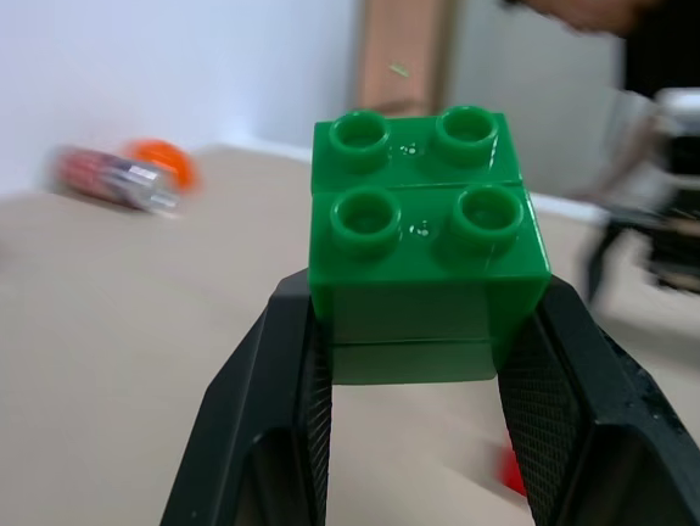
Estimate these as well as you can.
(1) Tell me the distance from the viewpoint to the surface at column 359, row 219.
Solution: Along the camera's viewing axis, the surface at column 359, row 219 is 7.4 cm out.
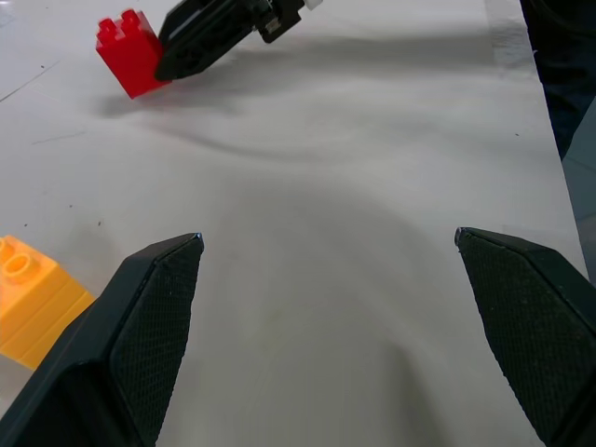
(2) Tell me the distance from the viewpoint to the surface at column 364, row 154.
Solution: Along the camera's viewing axis, the surface at column 364, row 154 is 21.1 cm out.
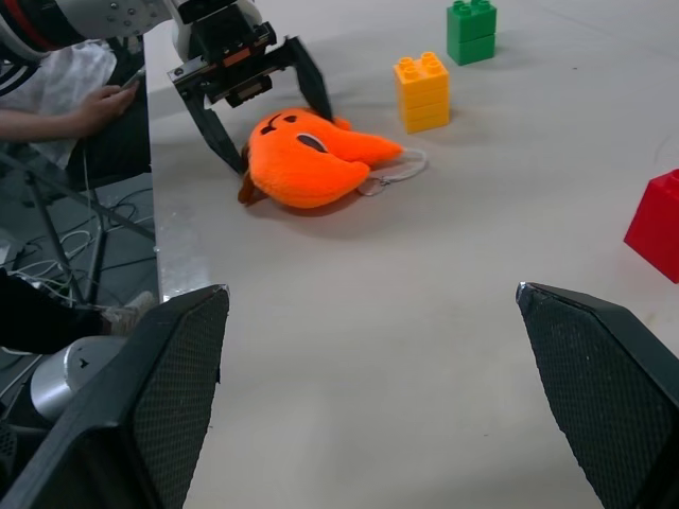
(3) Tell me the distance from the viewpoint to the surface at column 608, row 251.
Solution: Along the camera's viewing axis, the surface at column 608, row 251 is 19.1 cm out.
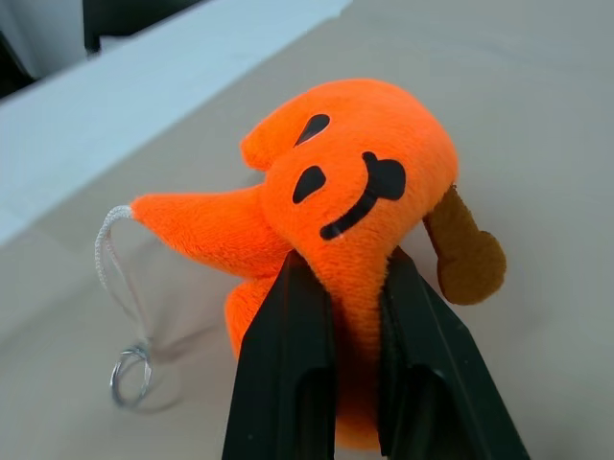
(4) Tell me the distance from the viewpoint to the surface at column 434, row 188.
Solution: Along the camera's viewing axis, the surface at column 434, row 188 is 8.5 cm out.
